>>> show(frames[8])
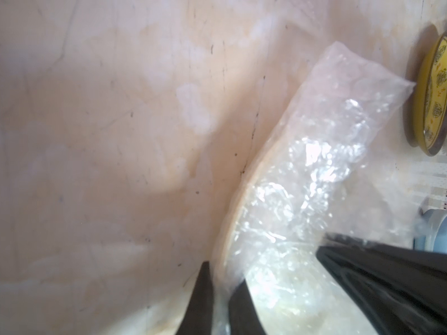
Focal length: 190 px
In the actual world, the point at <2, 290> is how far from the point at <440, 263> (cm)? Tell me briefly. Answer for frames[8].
Close to 17.1 cm.
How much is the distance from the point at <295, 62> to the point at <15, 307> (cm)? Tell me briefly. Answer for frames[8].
Around 17.0 cm.
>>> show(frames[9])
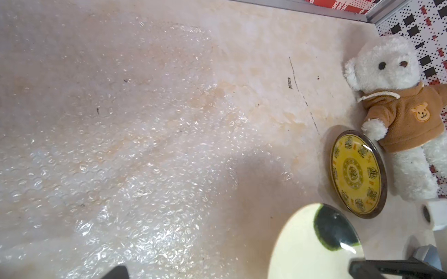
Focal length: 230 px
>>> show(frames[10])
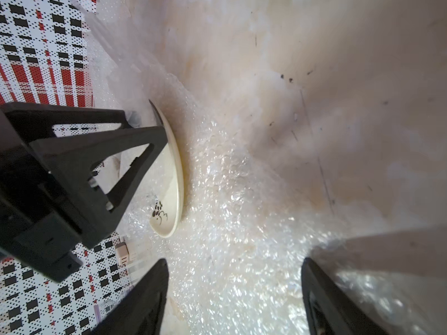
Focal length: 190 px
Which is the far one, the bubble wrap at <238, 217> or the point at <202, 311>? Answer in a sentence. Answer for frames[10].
The more distant is the point at <202, 311>.
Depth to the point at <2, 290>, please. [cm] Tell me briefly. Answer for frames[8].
Approximately 6.1 cm.
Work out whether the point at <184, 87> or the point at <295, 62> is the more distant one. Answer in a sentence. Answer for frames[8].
The point at <295, 62> lies farther out.
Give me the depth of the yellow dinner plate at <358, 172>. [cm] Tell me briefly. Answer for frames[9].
Close to 41.6 cm.
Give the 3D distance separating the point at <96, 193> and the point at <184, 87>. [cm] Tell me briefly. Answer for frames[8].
About 5.6 cm, straight-line.
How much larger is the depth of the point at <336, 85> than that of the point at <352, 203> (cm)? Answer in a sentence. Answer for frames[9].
I'd say 8.1 cm.
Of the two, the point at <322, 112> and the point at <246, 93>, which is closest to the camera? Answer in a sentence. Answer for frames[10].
It looks like the point at <322, 112> is nearer.
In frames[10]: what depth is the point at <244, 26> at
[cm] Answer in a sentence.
It's roughly 10.9 cm from the lens.
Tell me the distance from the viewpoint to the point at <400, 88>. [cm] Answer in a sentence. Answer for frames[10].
Its depth is about 6.2 cm.
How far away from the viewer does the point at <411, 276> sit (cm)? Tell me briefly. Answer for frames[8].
8.6 cm.
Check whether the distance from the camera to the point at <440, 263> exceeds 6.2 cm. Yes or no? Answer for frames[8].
yes
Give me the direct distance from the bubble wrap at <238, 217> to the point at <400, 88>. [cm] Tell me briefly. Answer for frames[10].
~11.0 cm
